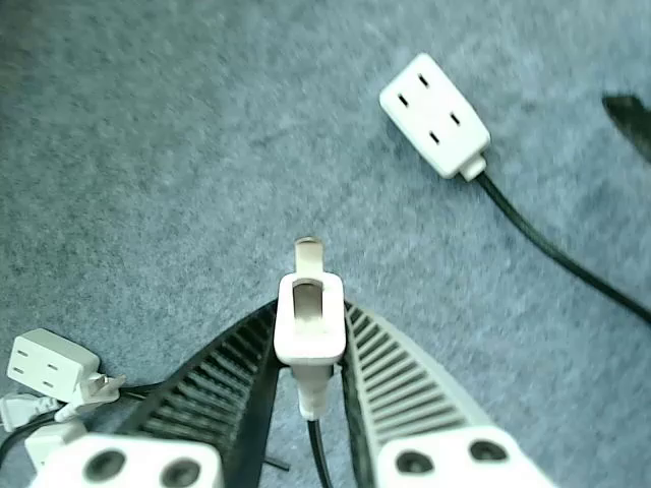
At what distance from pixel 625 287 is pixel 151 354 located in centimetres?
26.0

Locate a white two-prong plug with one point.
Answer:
(308,306)

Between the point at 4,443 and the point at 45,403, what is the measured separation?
5.7 centimetres

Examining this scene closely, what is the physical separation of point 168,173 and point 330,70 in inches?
4.19

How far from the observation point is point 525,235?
0.226 m

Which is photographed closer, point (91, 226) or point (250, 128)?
point (250, 128)

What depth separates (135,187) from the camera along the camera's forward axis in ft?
0.872

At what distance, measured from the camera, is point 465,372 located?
9.54 inches

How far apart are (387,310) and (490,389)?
0.067 meters

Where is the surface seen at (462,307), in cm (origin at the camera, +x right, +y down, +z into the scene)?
(7.1, 3.3, 23.8)

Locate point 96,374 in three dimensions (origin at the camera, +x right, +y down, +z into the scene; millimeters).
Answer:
(-142, 81, 286)

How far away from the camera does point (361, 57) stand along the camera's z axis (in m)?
0.229

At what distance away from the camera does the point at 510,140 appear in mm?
222

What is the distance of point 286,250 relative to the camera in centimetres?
25.3

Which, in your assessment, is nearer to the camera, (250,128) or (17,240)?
(250,128)

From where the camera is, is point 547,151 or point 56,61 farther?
point 56,61

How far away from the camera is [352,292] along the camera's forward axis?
24.9 centimetres

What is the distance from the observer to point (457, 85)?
0.729ft
